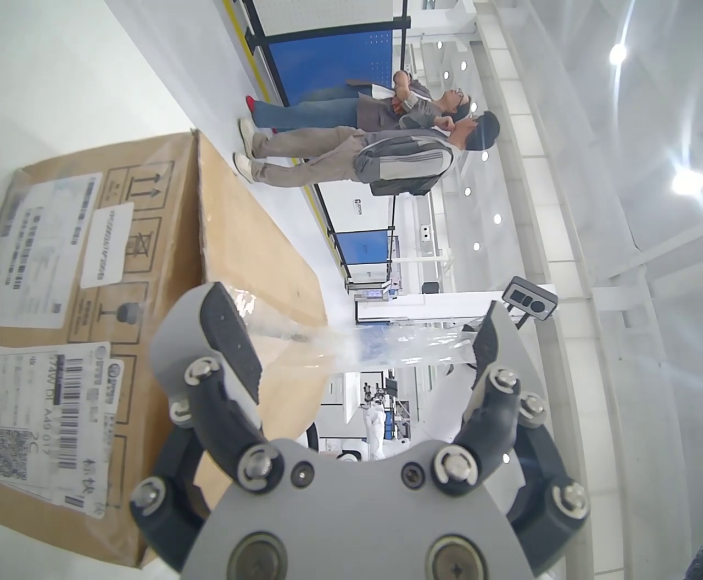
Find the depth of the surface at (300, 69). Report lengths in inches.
Around 79.2 in
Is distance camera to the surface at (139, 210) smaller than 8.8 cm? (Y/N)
N
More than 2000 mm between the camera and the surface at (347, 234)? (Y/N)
Y
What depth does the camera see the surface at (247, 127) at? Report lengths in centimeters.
Around 174.5 cm
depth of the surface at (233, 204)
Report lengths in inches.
Around 7.4 in
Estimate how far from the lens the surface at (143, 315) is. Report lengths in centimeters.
Around 13.0 cm
